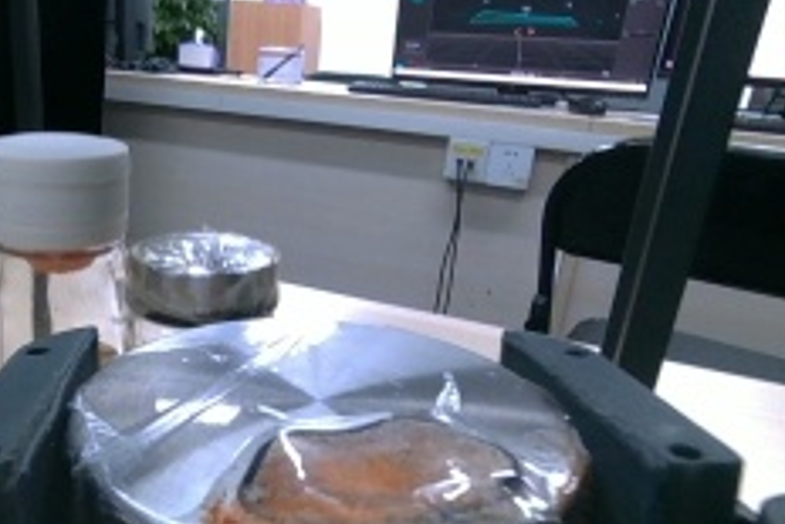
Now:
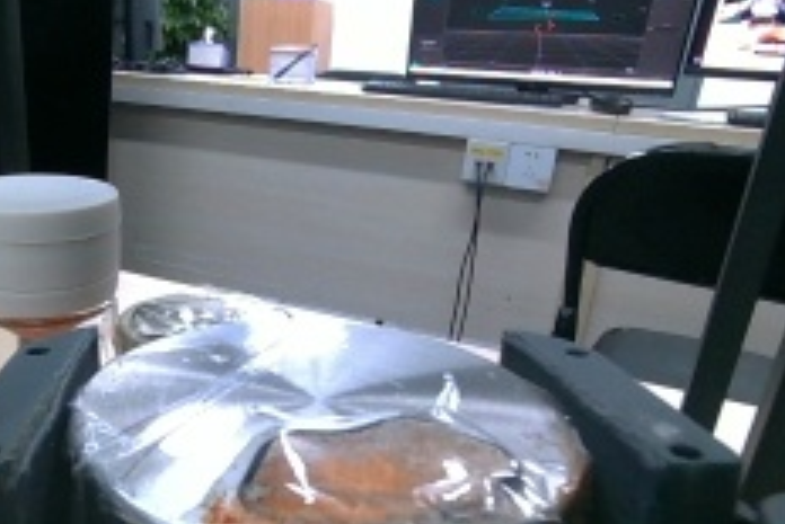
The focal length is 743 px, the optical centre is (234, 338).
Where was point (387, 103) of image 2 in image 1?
[373, 102]
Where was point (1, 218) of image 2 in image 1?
[29, 163]
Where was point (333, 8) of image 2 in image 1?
[320, 12]
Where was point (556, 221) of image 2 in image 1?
[532, 215]
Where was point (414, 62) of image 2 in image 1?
[399, 64]
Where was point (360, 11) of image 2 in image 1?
[347, 15]
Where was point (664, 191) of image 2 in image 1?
[630, 182]
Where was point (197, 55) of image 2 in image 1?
[188, 56]
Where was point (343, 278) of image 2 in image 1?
[329, 273]
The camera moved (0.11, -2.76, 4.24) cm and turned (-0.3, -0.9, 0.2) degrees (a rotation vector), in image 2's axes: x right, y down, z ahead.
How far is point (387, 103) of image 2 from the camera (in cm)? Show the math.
Same point in image 1: (373, 102)
Lens distortion: small
Corrected for the turn = (373, 102) rotated by (0.3, 0.9, -0.2) degrees = (385, 96)
Parallax in y = 96 − 103 = -7 px, too small to triangulate
Depth by eye ≈ 153.5 cm
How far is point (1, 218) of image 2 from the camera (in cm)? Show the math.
Same point in image 1: (29, 163)
Lens distortion: small
Corrected for the turn = (29, 163) rotated by (0.3, 0.9, -0.2) degrees = (41, 160)
Parallax in y = 160 − 218 = -58 px
Pixels from centre = 160 − 338 = -178 px
Depth = (focal length × move down − pixels from centre × move ahead) / parallax = (743 × (-2.76) − (-178) × 4.24) / (-58) = (-2050.68 − (-754.72)) / (-58) = -1295.96 / (-58) = 22.3 cm
